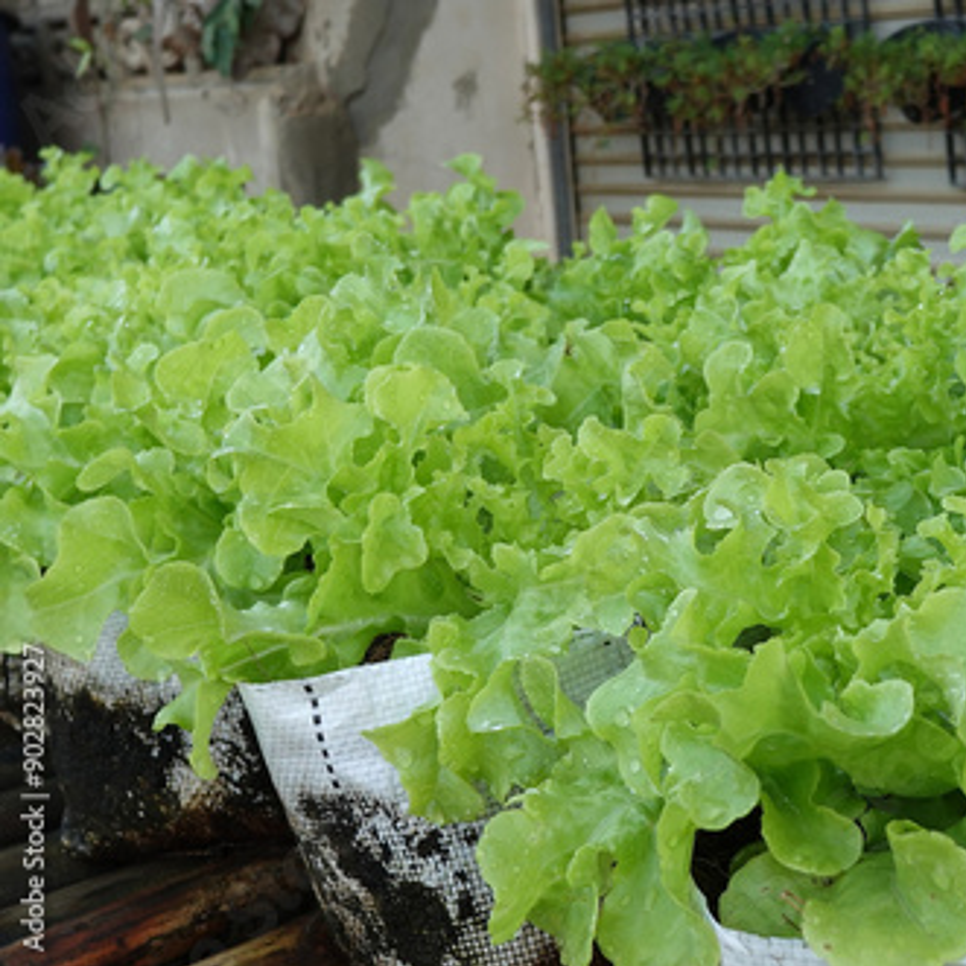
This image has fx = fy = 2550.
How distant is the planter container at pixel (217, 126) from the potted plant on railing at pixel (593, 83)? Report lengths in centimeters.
83.0 cm.
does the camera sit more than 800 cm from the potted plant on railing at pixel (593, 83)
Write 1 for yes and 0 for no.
0
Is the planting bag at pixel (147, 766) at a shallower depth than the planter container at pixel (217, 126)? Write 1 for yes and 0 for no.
1
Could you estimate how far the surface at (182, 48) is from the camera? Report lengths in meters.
4.100 m.
